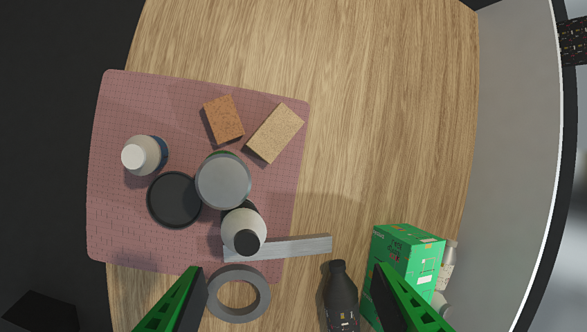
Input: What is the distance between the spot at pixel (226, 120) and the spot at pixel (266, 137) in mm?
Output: 65
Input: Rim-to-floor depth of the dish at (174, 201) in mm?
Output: 11
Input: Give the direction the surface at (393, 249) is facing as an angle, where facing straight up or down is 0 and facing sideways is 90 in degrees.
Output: 90
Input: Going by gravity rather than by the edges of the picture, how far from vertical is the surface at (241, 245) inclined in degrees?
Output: 90
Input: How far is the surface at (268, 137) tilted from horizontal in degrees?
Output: 0
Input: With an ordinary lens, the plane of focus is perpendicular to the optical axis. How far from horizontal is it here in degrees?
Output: 16
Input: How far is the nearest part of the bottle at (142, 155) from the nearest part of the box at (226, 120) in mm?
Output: 73
